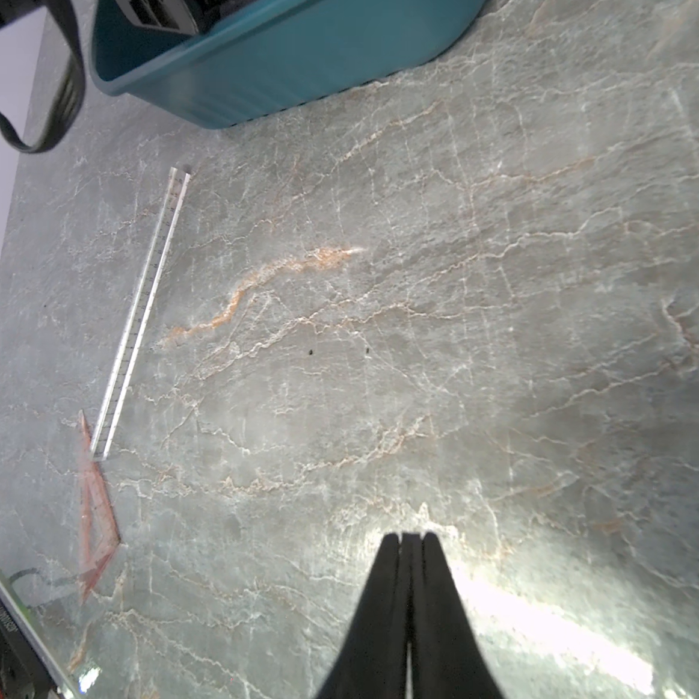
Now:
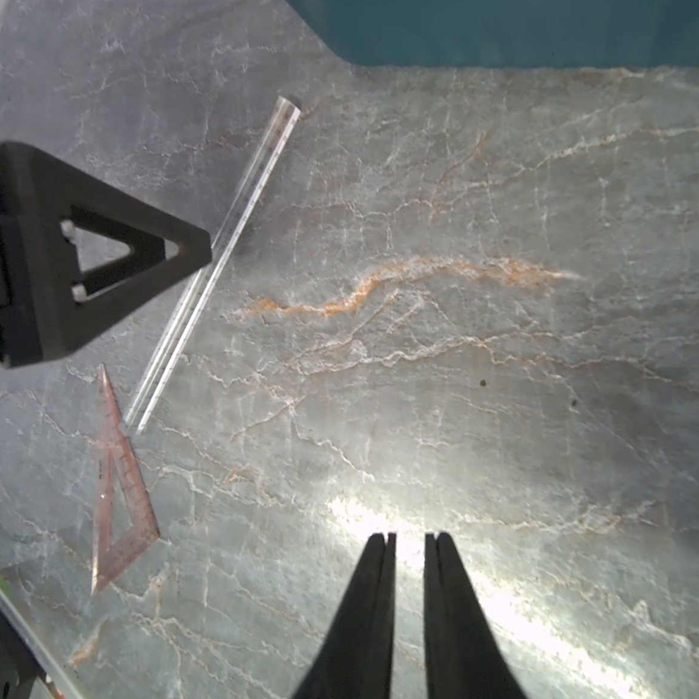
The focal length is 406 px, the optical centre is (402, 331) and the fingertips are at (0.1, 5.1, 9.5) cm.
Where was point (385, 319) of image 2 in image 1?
[249, 319]
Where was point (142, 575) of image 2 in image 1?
[111, 578]
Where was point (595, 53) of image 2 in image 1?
[351, 74]
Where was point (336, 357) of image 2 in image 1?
[221, 359]
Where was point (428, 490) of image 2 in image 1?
[282, 451]
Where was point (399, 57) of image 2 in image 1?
[243, 115]
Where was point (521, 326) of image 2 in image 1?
[330, 299]
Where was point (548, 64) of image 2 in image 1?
[330, 92]
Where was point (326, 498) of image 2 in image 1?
[221, 477]
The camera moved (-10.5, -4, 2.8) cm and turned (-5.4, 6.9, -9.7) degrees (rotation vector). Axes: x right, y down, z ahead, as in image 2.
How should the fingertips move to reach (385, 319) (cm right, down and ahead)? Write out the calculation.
In image 1: (249, 319)
Lens distortion: small
Corrected for the turn = (249, 319) rotated by (5.4, -6.9, 9.7) degrees = (196, 247)
Shift in x = 196 - 385 = -189 px
Pixels from centre = 196 - 402 = -206 px
Depth = (focal length * move right - pixels from centre * move ahead) / shift = (406 * (-10.5) - (-206) * 2.8) / (-189) = (-4263 - (-576.8)) / (-189) = -3686.2 / (-189) = 19.5 cm
Right of the camera = (x - centre x) * depth / focal length = (385 - 402) * 19.5 / 406 = -0.8 cm
Down from the camera = (y - centre y) * depth / focal length = (319 - 331) * 19.5 / 406 = -0.6 cm
Offset = (right, down, depth) - fingertips = (-0.8, -0.6, 19.5) - (0.1, 5.1, 9.5) = (-0.9, -5.7, 10.0) cm
Is that point where the fingertips would close? no
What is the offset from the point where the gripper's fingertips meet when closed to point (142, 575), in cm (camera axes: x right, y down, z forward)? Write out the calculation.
In image 1: (111, 578)
Lens distortion: small
Corrected for the turn = (111, 578) rotated by (5.4, -6.9, 9.7) degrees = (9, 493)
Shift in x = 9 - 142 = -133 px
Pixels from centre = 9 - 402 = -393 px
Depth = (focal length * move right - pixels from centre * move ahead) / shift = (406 * (-10.5) - (-393) * 2.8) / (-133) = (-4263 - (-1100.4)) / (-133) = -3162.6 / (-133) = 23.8 cm
Right of the camera ≈ -15.3 cm
Down from the camera ≈ 13.4 cm
Offset = (right, down, depth) - fingertips = (-15.3, 13.4, 23.8) - (0.1, 5.1, 9.5) = (-15.4, 8.3, 14.3) cm
Is that point where the fingertips would close? no
